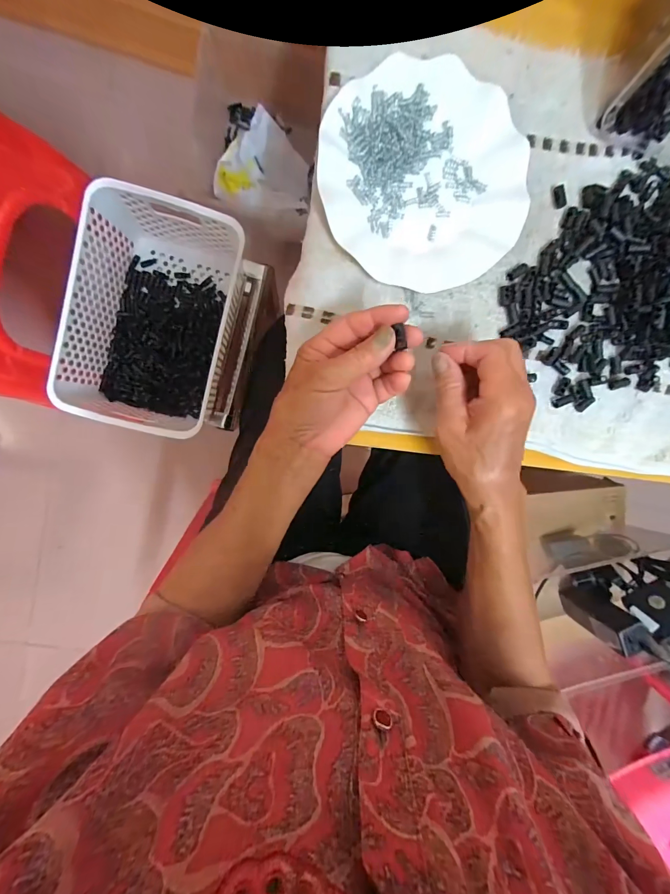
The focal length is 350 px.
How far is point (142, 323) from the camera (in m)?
0.47
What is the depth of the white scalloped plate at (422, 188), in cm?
31.2
